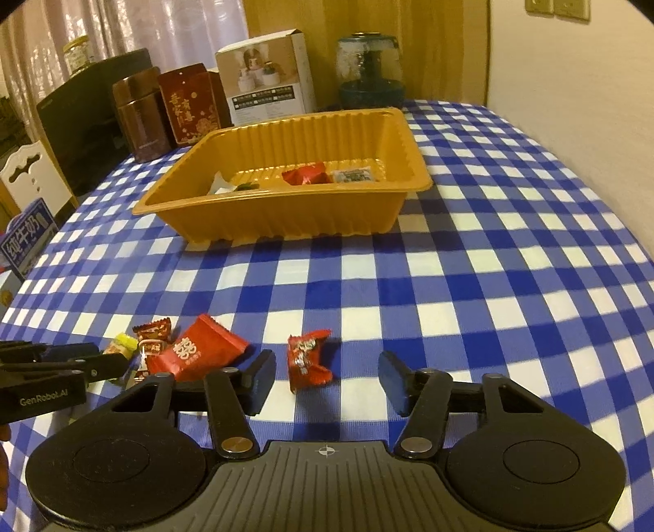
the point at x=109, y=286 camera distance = 0.272 m
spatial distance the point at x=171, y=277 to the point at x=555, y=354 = 0.333 m
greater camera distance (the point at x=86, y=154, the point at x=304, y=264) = the point at x=86, y=154
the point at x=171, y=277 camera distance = 0.270 m
